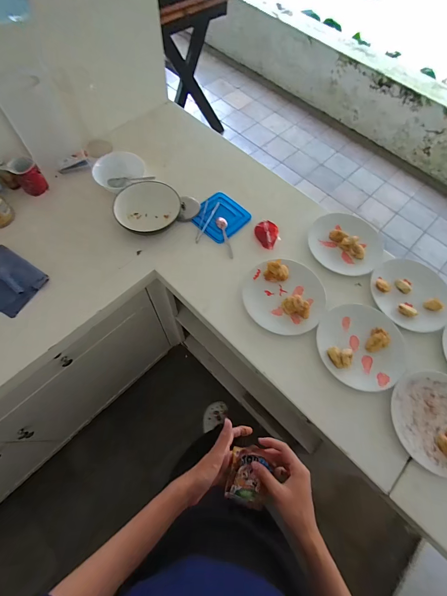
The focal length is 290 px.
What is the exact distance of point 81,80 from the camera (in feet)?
2.624

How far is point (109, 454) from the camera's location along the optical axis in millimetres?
1319

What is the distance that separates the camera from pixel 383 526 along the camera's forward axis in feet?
3.692

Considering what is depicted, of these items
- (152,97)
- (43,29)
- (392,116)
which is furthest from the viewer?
(392,116)

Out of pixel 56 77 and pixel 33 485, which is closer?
pixel 56 77

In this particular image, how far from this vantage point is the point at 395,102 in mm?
1877

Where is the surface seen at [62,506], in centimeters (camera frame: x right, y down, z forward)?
(-67.7, 87.5, 121.5)

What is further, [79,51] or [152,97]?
[152,97]

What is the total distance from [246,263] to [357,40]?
2283 mm

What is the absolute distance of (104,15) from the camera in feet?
2.419

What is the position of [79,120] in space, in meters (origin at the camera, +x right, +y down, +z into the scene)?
(-0.425, -0.524, 0.854)

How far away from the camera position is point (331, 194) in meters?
1.933

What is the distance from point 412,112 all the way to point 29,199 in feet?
7.288

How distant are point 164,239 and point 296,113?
6.752 ft

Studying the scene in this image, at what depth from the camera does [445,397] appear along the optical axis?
2.054 ft

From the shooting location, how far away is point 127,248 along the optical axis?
0.764 metres

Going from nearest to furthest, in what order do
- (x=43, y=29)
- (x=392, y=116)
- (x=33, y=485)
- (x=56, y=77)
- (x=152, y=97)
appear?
(x=43, y=29) → (x=56, y=77) → (x=152, y=97) → (x=33, y=485) → (x=392, y=116)

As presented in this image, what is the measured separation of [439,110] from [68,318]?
7.418 ft

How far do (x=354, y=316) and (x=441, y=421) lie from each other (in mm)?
275

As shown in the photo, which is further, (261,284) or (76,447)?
(76,447)

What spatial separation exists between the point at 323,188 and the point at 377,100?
0.682m

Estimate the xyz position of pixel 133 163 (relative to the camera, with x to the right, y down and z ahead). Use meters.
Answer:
(-0.265, -0.395, 0.852)

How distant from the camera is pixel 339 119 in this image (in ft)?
7.199
